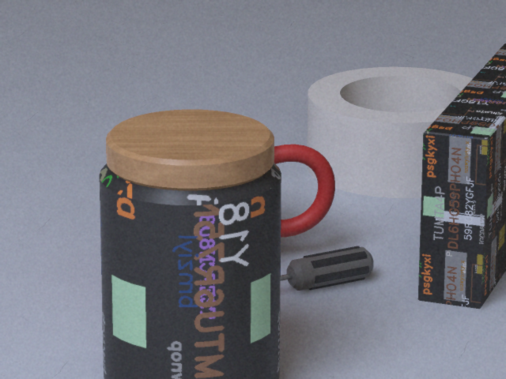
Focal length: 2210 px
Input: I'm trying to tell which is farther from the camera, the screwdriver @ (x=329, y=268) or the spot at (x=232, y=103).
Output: spot at (x=232, y=103)
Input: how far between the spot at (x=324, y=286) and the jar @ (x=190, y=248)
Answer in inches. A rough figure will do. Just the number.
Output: 8
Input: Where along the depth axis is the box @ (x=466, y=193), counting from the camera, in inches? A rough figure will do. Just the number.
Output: 46
